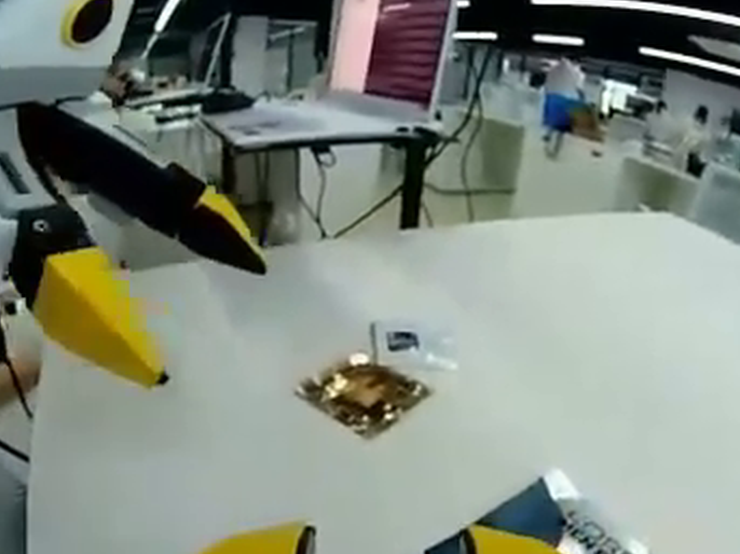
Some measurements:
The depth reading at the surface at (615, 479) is 214 millimetres.
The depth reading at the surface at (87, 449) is 212 millimetres.
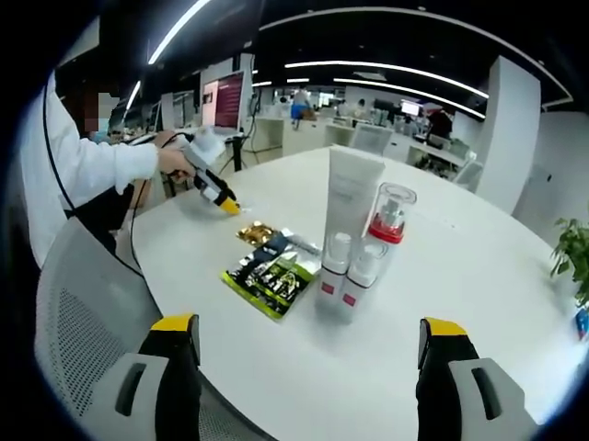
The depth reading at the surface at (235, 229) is 380 millimetres.
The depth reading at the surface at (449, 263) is 327 millimetres.
